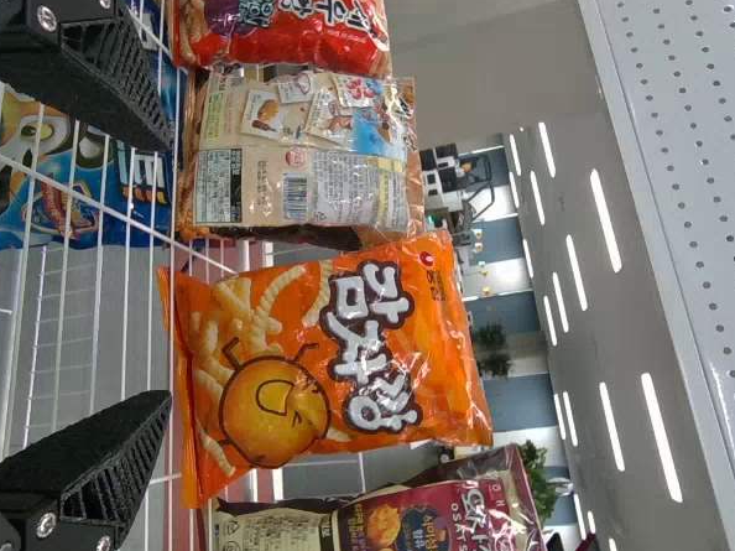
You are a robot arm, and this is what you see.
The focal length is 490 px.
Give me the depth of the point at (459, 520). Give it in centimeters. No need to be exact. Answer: 33 cm.
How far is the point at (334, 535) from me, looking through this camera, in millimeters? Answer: 324 mm.
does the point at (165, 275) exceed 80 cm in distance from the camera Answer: No.
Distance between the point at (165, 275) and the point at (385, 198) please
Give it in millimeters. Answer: 180 mm.
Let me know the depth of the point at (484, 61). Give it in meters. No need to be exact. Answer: 1.92 m.
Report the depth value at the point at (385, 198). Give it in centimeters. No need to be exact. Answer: 40 cm.
